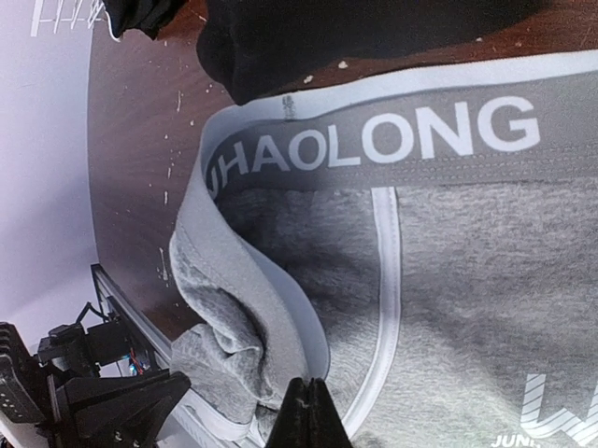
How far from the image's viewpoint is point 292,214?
5.47 inches

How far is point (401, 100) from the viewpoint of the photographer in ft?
0.339

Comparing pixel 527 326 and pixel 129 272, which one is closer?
pixel 527 326

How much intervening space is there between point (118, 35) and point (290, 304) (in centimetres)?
24.9

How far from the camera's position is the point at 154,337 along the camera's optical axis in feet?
1.137

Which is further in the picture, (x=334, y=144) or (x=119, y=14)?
(x=119, y=14)

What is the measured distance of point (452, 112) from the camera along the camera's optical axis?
0.093 m

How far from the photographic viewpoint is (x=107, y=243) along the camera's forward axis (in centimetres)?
43.0

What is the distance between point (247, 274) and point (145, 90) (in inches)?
9.16

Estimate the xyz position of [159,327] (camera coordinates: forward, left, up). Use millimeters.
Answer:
(319, 162, -118)

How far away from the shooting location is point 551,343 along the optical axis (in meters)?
0.080

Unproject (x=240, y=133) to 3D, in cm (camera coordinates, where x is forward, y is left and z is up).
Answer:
(13.5, 2.8, 3.9)

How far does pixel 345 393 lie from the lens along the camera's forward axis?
5.73 inches

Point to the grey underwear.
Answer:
(466, 279)

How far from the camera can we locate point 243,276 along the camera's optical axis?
121 mm

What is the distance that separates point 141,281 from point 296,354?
285 mm

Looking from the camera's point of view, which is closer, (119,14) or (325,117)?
(325,117)

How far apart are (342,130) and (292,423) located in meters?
0.101
